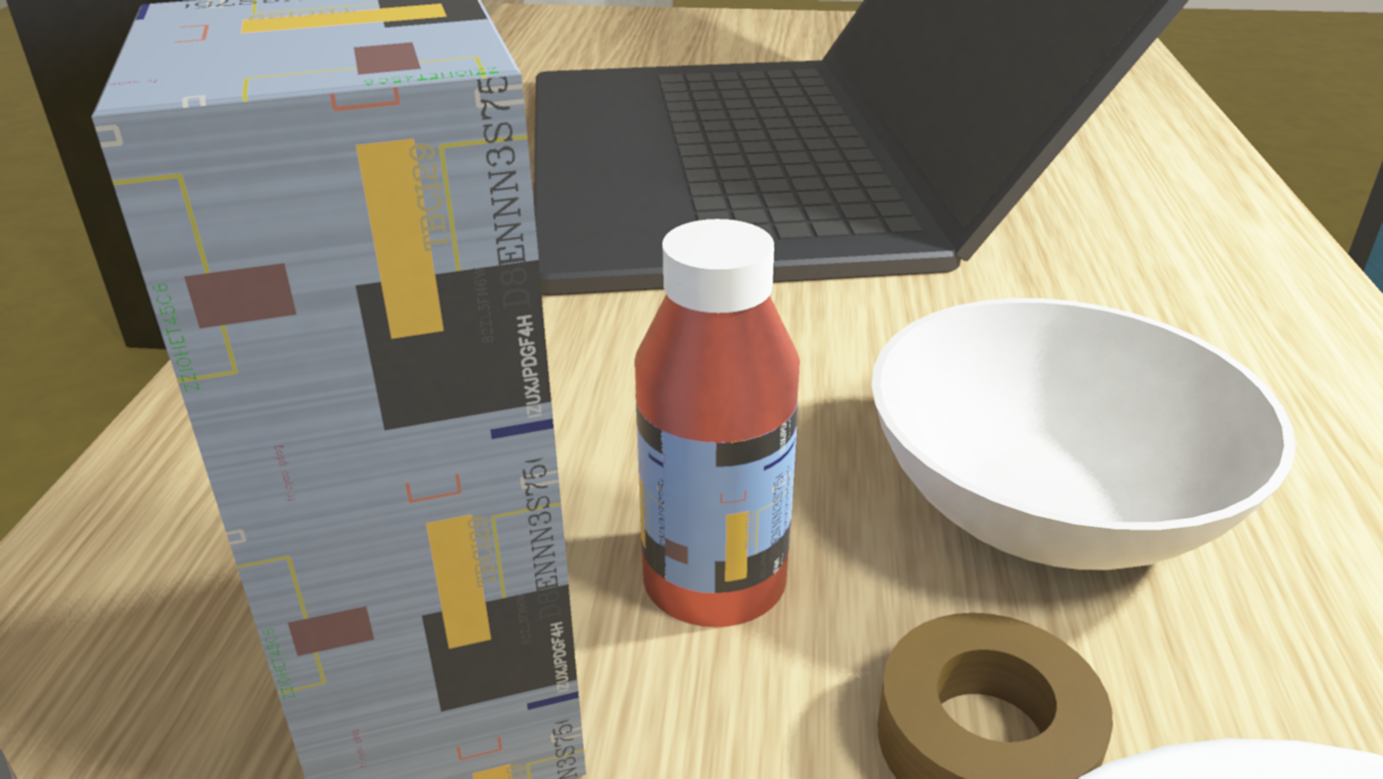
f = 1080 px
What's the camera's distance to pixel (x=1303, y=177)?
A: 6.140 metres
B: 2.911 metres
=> B
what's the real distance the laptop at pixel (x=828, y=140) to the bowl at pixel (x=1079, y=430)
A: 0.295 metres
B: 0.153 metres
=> A
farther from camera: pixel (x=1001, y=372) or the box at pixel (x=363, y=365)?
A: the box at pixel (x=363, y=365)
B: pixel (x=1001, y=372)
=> B
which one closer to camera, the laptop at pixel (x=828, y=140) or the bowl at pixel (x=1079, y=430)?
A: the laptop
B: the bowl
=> B
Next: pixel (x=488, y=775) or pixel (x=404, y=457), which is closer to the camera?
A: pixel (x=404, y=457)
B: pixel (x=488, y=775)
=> A
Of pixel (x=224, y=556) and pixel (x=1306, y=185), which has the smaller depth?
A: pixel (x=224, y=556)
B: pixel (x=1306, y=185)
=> A
